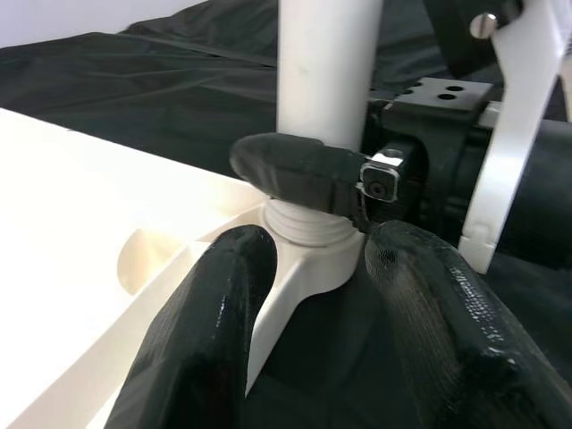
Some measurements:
If you measured straight from the surface at [341, 395] to the surface at [276, 155] with a ruler, what would you get?
9.4 cm

What's the camera depth reading for the surface at [276, 155]?
13.0 cm

Taking 20 cm as the threshold, is the surface at [149, 292] beyond it from the camera?
no

Quick sanity check: the surface at [305, 264] more than 10 cm out from the camera?
yes

Compare the surface at [533, 155] with the surface at [341, 395]: which one is closer to the camera?
the surface at [533, 155]

